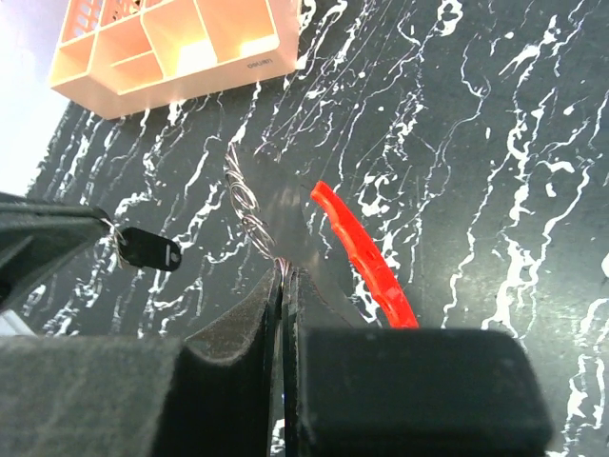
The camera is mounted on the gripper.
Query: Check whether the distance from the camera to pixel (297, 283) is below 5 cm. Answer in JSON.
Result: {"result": false}
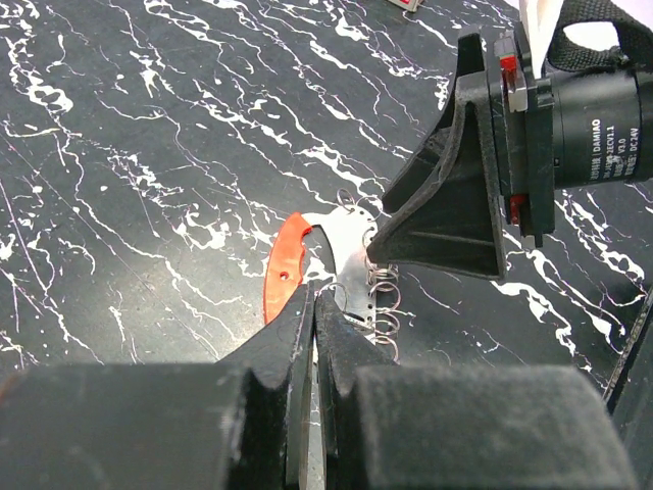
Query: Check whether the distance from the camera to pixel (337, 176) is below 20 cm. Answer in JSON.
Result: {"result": false}
